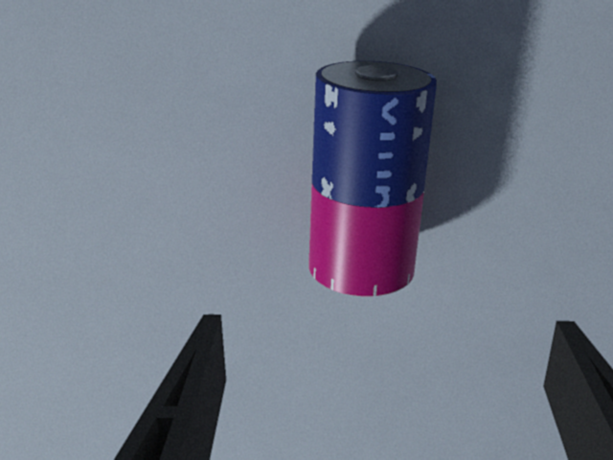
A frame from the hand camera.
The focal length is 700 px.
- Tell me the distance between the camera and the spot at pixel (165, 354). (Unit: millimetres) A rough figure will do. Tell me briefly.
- Roughly 261 mm.
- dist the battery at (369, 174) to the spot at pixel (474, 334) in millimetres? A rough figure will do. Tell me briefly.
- Estimated: 90 mm.
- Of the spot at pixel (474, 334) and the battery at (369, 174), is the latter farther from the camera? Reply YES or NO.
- NO
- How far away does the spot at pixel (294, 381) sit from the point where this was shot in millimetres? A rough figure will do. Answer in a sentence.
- It's about 262 mm away.
